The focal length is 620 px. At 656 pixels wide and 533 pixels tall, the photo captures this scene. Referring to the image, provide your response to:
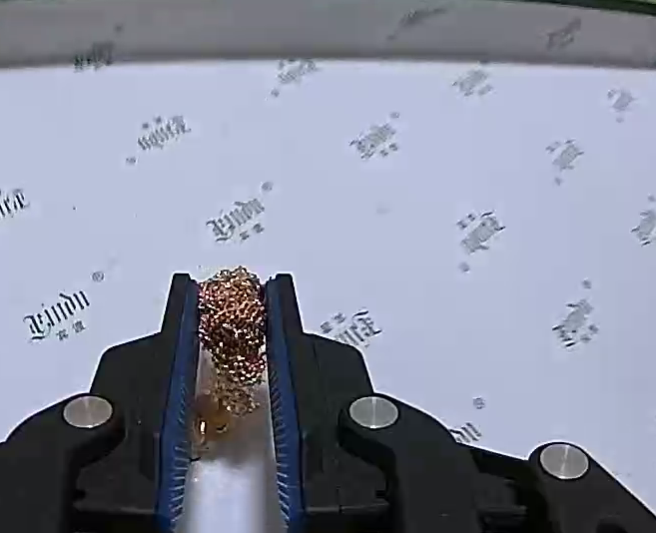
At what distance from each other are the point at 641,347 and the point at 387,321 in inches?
3.41

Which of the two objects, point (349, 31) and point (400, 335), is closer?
point (400, 335)

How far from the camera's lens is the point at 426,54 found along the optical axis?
0.241 metres

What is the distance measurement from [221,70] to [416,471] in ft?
0.588

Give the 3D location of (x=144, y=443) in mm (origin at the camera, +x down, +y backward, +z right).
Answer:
(24, -77, -23)

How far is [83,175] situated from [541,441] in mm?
157

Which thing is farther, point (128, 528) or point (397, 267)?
point (397, 267)

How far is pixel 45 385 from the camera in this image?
5.59 inches

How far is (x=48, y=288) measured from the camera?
15.7 centimetres

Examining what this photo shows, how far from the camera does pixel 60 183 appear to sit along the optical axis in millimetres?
176

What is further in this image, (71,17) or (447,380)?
(71,17)

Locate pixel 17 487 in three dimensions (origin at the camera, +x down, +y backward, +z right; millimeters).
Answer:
(28, -63, -35)

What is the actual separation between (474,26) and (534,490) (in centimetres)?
20.8

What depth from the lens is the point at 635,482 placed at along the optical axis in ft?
0.509

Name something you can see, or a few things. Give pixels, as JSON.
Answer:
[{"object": "bunched gold chain", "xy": [231, 333]}]

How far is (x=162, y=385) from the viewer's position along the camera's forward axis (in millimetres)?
87

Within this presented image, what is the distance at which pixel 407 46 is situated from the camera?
236 mm

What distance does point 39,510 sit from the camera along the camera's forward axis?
0.061m
